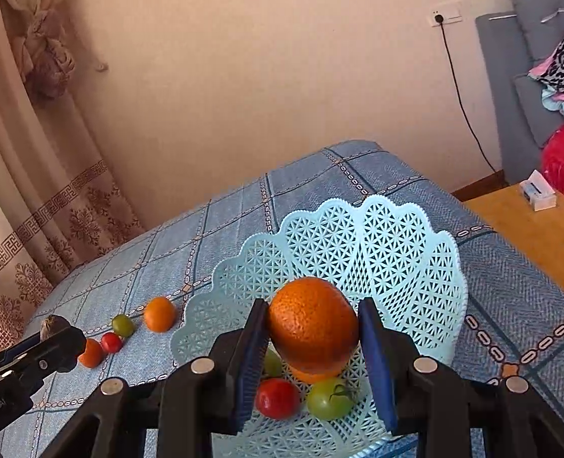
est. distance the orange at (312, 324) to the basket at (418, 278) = 0.119m
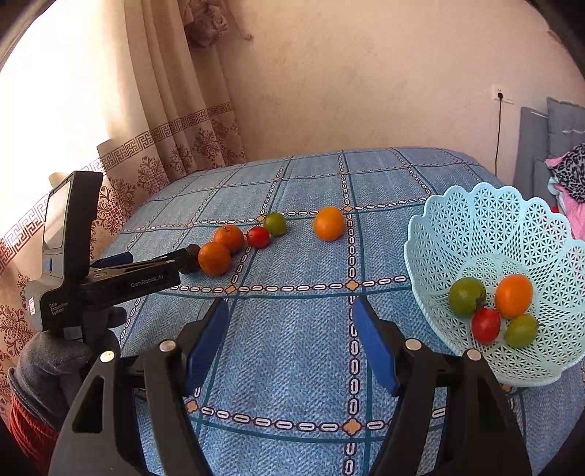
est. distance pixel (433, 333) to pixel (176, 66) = 0.995m
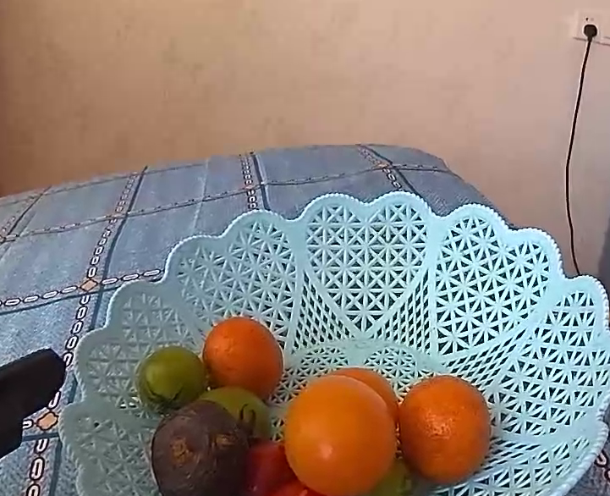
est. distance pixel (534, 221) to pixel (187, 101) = 0.995m
